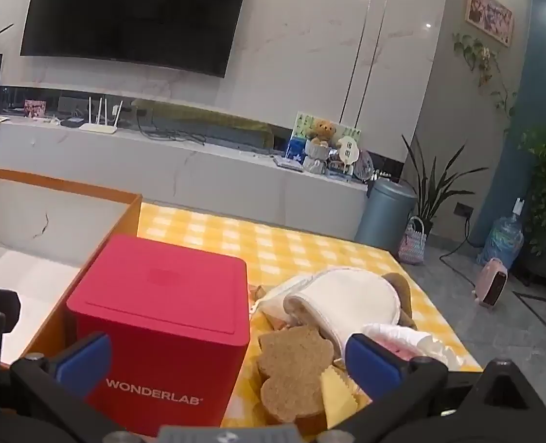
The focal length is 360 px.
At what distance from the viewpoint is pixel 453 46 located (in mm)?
1861

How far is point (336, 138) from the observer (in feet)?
6.478

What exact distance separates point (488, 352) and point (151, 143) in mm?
1834

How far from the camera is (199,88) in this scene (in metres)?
1.838

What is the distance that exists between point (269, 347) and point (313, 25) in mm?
1874

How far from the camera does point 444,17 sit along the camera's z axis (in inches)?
70.48

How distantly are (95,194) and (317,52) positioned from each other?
5.773 ft

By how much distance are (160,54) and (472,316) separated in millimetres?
2033

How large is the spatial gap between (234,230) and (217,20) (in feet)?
4.642

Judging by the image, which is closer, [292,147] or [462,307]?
[462,307]

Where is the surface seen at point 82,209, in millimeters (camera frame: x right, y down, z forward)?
(-229, -18, 393)

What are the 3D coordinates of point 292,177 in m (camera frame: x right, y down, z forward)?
(0.100, -0.224, 1.833)

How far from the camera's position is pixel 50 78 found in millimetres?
1683

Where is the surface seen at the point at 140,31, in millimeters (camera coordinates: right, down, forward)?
(-652, -998, 1592)

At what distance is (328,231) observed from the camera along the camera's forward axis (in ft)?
6.430

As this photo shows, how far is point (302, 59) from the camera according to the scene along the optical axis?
72.18 inches

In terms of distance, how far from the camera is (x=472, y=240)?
235.7 centimetres

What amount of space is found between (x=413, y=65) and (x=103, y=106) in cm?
178.7

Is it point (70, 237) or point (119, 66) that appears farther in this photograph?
point (119, 66)

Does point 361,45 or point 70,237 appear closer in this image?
point 70,237

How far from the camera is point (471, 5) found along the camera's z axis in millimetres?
1761

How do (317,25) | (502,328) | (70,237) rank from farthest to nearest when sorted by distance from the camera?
1. (317,25)
2. (502,328)
3. (70,237)

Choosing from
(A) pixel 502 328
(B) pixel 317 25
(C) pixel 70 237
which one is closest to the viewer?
(C) pixel 70 237
